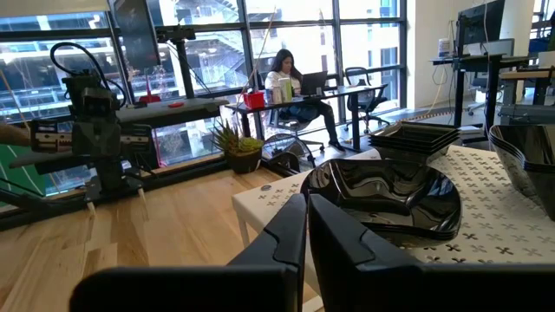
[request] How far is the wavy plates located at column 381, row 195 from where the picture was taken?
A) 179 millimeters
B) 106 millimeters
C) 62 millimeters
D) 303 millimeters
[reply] A)
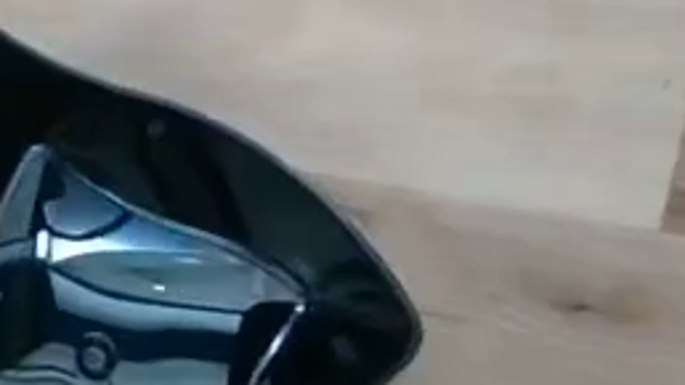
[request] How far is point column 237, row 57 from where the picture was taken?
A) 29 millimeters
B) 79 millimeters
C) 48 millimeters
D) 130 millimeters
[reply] D)
